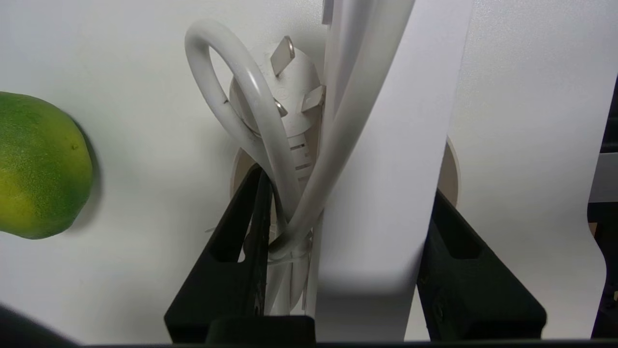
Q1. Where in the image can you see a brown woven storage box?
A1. Not in the image.

